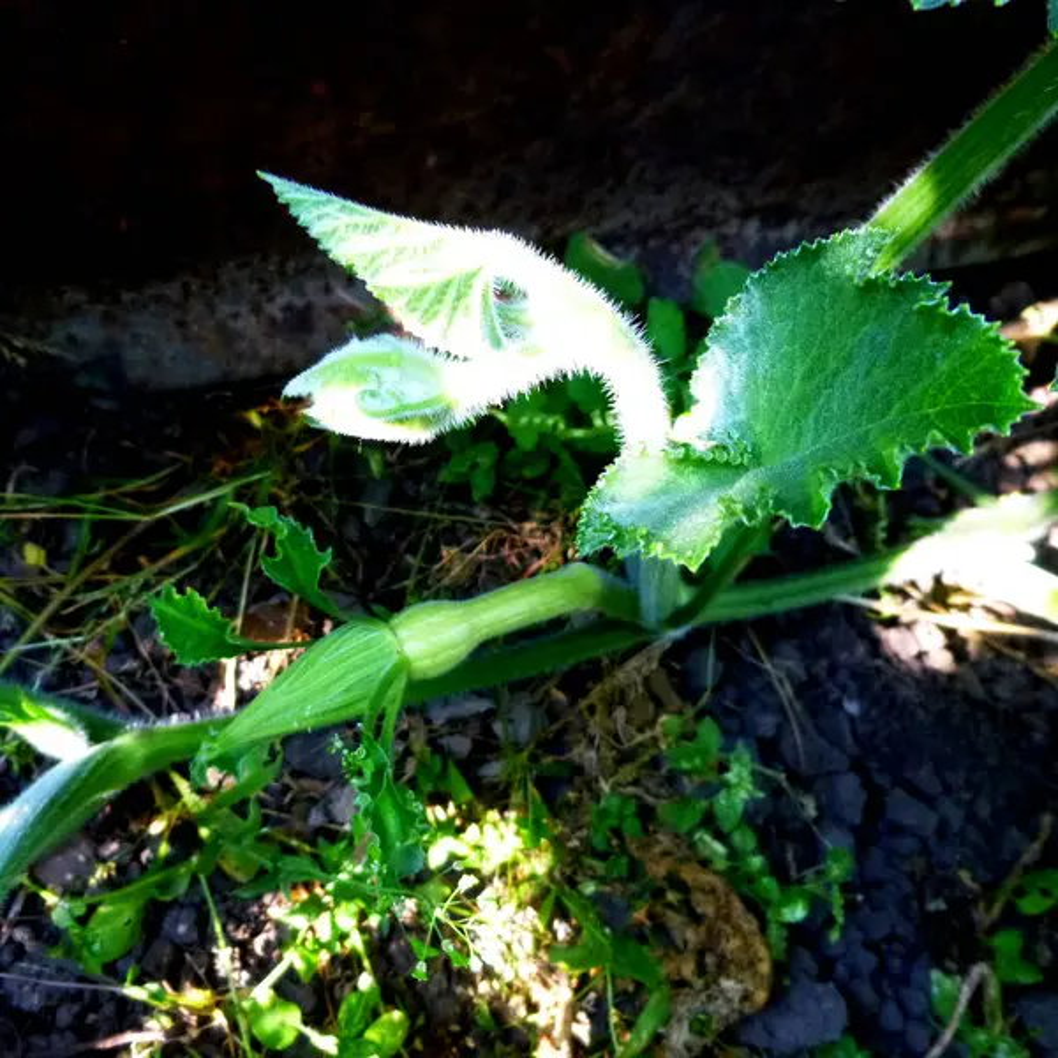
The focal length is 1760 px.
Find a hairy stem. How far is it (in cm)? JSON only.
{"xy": [505, 616], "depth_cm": 39.5}
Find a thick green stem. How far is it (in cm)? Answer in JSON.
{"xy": [632, 637], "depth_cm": 45.1}
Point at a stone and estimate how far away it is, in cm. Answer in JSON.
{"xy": [797, 1020], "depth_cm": 44.1}
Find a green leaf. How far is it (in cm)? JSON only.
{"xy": [808, 402], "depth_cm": 33.6}
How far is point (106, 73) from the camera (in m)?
0.417
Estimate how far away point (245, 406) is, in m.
0.501
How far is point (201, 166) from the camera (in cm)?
44.5
